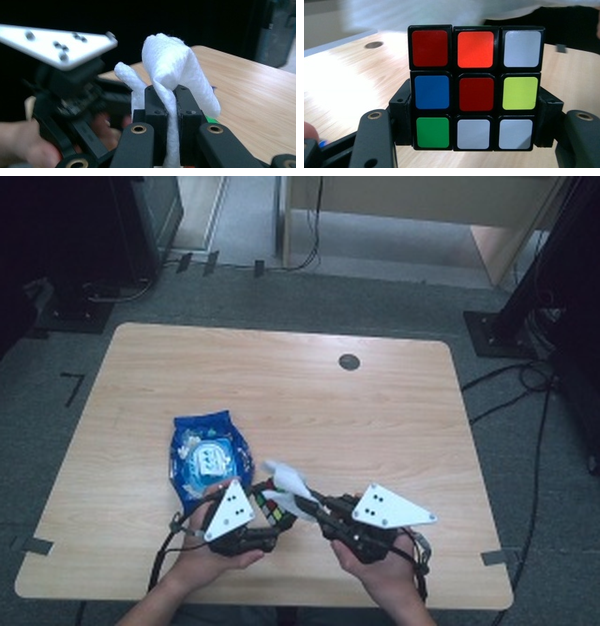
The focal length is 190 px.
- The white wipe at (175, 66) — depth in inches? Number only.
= 3.9
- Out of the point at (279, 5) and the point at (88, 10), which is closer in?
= point at (88, 10)
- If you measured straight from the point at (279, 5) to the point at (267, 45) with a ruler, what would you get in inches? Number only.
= 12.3
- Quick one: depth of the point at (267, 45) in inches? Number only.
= 62.4
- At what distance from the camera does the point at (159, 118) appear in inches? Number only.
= 3.0
